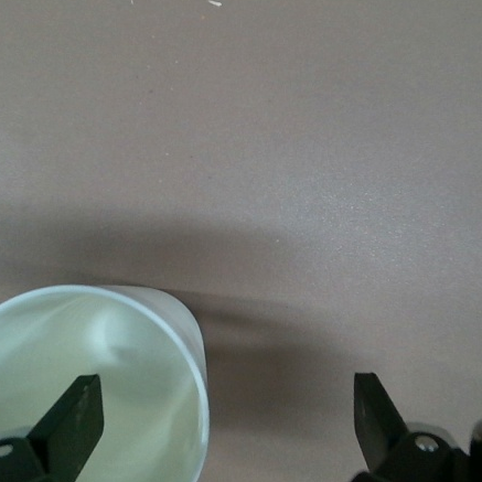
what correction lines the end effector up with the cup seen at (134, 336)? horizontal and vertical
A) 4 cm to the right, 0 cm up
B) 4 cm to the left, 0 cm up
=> B
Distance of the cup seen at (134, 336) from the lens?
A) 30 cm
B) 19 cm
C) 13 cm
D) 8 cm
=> B
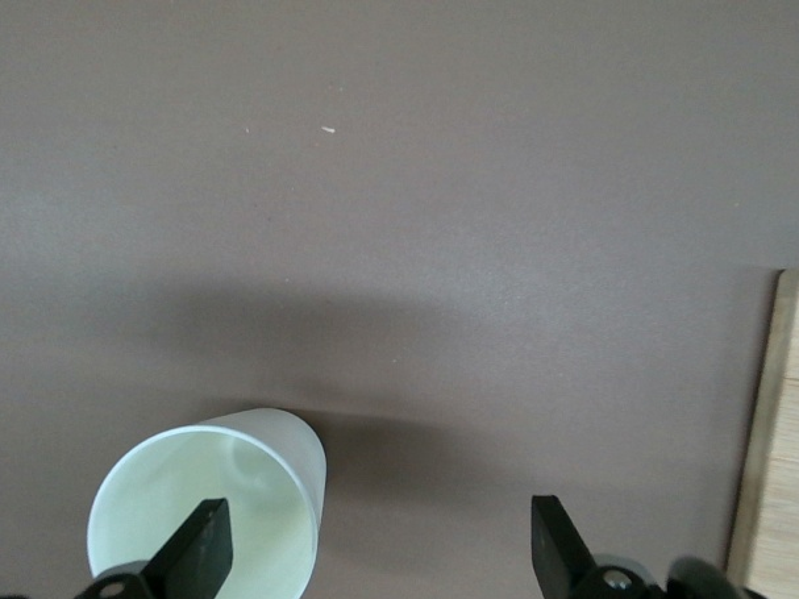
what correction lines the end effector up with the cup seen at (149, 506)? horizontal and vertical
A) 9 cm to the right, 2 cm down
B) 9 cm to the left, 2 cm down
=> B
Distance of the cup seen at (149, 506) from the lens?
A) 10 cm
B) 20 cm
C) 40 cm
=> B
